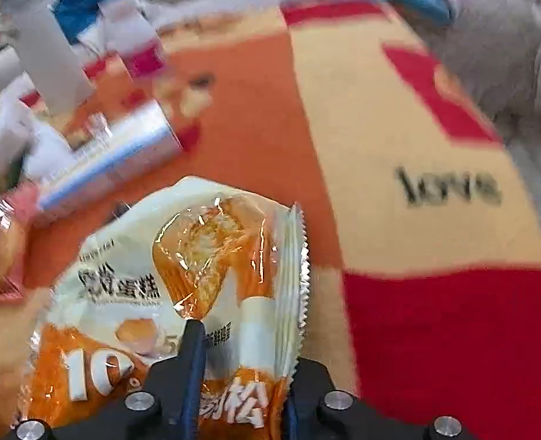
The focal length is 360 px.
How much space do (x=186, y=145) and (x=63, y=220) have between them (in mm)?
101

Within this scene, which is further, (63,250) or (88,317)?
(63,250)

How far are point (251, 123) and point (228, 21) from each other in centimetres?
31.9

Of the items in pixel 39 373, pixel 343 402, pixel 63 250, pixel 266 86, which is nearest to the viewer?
pixel 343 402

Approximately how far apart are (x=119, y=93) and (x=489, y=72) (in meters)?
0.96

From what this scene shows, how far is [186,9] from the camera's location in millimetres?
1133

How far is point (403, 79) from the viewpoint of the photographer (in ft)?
0.80

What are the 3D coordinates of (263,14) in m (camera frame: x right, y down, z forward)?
(-0.003, -0.291, 0.451)

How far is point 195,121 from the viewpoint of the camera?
25.8cm

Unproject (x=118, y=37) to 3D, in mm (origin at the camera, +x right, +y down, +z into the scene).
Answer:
(-160, -205, 334)

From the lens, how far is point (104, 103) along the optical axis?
0.36 m

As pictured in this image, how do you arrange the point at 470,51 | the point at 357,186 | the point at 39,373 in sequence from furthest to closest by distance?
the point at 470,51
the point at 357,186
the point at 39,373

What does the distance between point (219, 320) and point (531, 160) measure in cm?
106.7

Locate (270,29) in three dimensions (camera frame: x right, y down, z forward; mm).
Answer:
(6, -228, 390)

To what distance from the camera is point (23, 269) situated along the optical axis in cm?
19.3

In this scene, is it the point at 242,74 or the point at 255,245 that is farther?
the point at 242,74

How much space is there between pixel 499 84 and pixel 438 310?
1.03 meters

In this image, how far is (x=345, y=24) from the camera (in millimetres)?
357

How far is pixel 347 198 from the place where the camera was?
17.0 centimetres

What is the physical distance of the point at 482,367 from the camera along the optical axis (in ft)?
0.34

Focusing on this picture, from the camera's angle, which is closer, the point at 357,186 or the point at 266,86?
the point at 357,186

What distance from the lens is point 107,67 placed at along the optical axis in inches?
18.36

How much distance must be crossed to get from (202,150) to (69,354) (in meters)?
0.15
